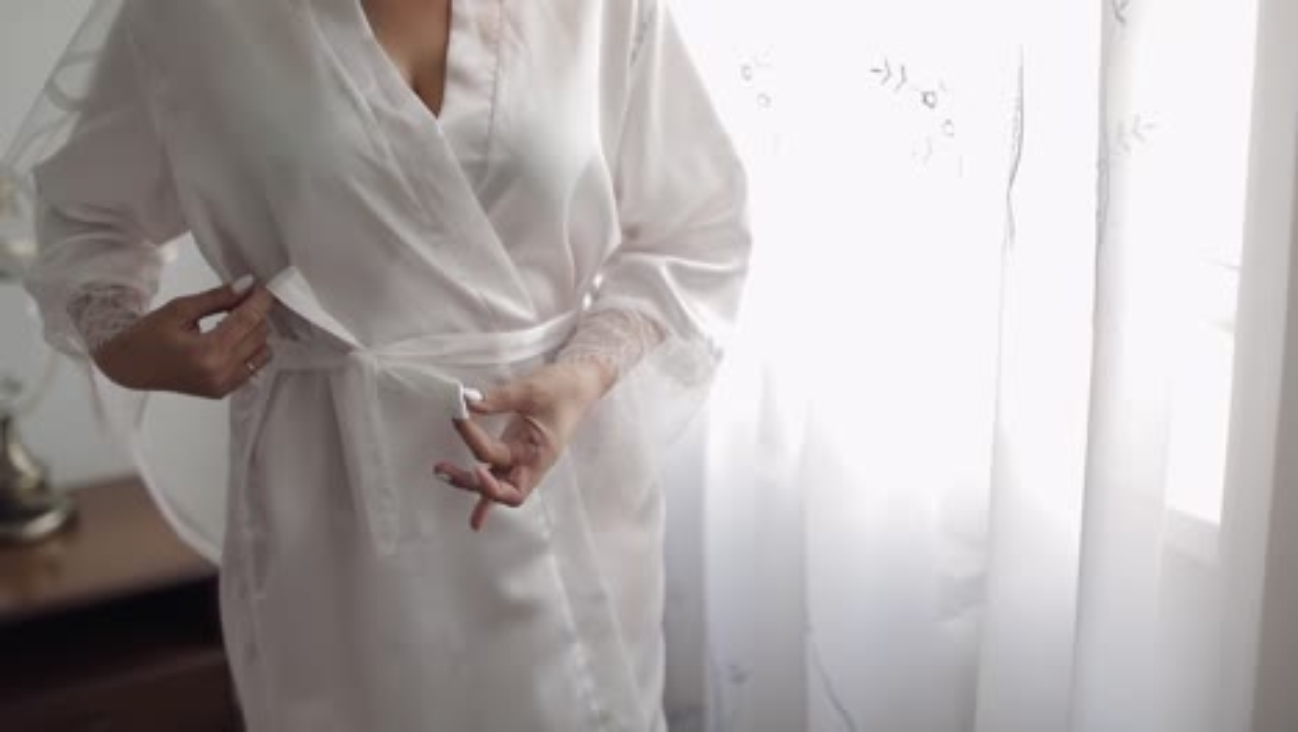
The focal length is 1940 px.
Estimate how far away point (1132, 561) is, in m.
1.581
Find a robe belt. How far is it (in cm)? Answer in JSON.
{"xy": [389, 372], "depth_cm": 160.8}
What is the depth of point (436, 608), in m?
1.651
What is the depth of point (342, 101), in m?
1.574
